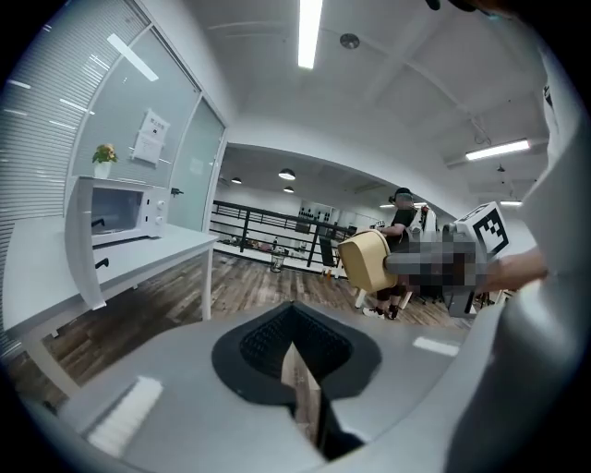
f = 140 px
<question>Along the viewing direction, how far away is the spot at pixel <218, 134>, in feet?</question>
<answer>~6.3 feet.</answer>
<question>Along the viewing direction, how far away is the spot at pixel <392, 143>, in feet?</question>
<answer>~7.8 feet.</answer>
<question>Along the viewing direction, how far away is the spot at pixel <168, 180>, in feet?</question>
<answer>~4.1 feet.</answer>
